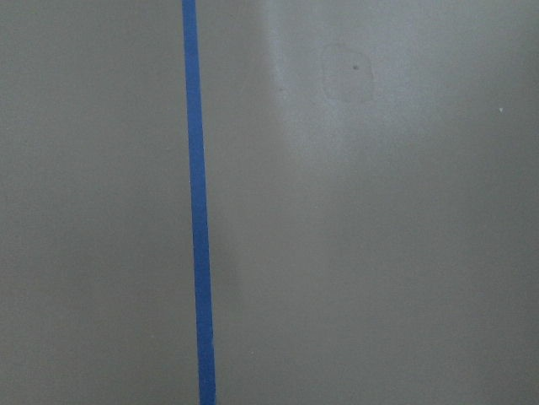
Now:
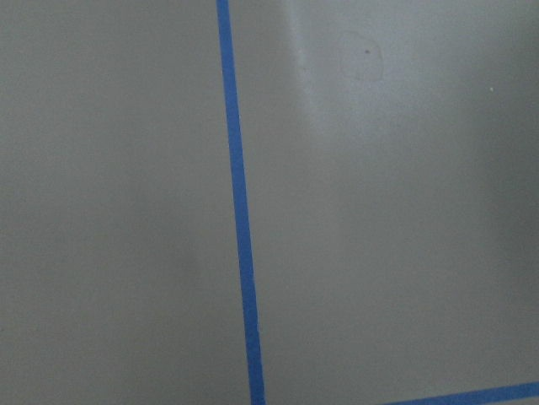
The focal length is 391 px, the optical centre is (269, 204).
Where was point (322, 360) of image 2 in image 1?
out of view
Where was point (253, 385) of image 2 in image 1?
out of view
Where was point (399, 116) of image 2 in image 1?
[390, 144]
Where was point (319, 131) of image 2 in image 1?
[296, 161]
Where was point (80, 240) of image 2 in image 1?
[18, 289]
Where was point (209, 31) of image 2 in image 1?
[173, 46]
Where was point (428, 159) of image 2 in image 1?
[423, 194]
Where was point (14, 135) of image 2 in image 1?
out of view
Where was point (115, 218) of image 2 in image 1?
[58, 263]
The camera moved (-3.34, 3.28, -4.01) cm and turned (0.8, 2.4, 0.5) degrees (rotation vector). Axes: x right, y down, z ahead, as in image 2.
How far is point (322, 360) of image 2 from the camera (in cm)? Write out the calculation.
Same point in image 1: out of view, so can't triangulate
Estimated depth ≈ 27.8 cm
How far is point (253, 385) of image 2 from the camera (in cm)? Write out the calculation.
Same point in image 1: out of view, so can't triangulate
Estimated depth ≈ 26.9 cm
